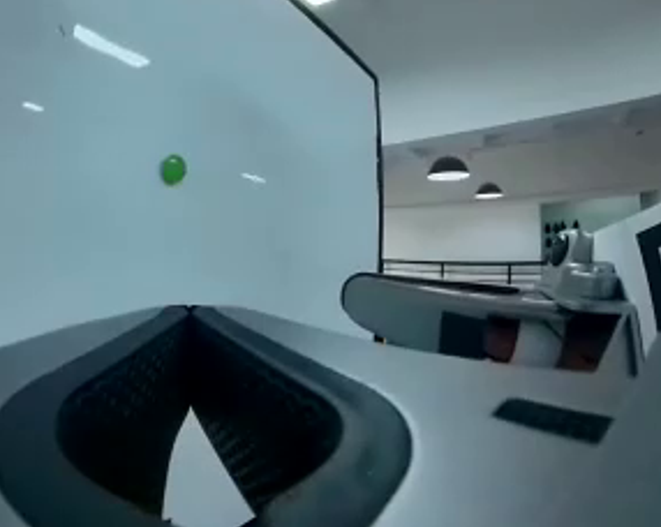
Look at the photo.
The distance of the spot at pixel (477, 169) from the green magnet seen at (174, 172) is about 599.4 cm.
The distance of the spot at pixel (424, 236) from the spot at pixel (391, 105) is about 309.5 cm.
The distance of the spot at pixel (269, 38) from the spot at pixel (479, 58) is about 308.5 cm.
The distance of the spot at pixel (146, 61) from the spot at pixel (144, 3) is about 6.8 cm.
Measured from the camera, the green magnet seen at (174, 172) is 32.3 cm away.
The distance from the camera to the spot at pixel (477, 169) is 561.7 cm.
